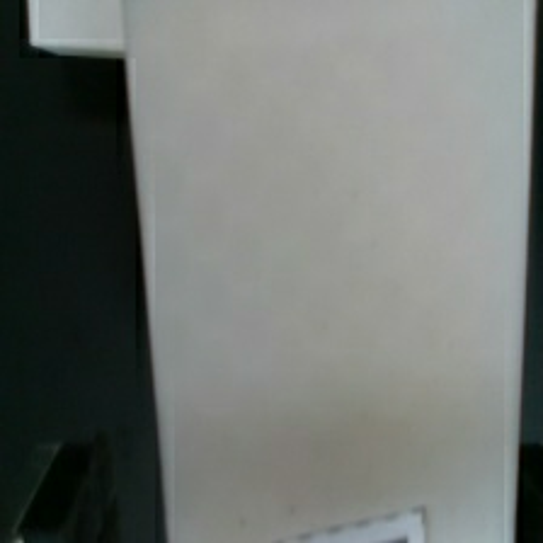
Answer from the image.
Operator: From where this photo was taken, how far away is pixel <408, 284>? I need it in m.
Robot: Its depth is about 0.054m.
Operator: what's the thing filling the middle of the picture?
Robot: a plain, pale flat-faced panel or box
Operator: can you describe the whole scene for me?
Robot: a plain off-white, flat surface takes up most of the view, with dark areas on either side. another pale piece pokes in at the top left, and part of a label-like patch shows at the bottom. the picture is blurry and there are dark shapes in the lower corners.
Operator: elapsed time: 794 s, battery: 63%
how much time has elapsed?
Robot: 794 seconds
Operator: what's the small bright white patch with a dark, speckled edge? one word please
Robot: label
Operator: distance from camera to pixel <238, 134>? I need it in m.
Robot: Roughly 0.050m from the viewpoint.
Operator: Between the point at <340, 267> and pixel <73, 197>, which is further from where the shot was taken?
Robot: I'd go with pixel <73, 197>.
